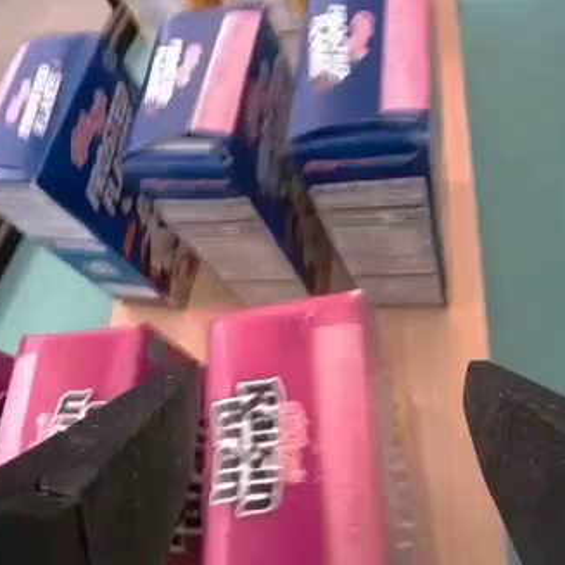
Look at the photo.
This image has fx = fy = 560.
1. Tell me how far the end effector's fingertips are from the pink boxes at (287, 438). Tell me briefly.
0.024 m.
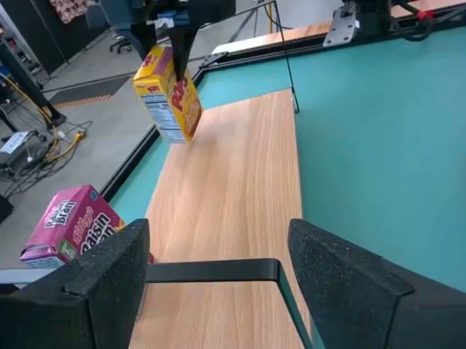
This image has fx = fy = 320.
2. Tell me how far the end effector's fingertips are from the box at (167, 95). Tell me briefly.
0.319 m.
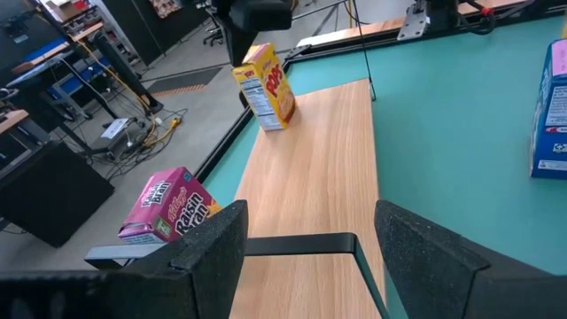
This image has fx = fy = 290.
3. Tell me how far the end effector's fingertips are from the small yellow cardboard cereal box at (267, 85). Tell me briefly.
0.358 m.
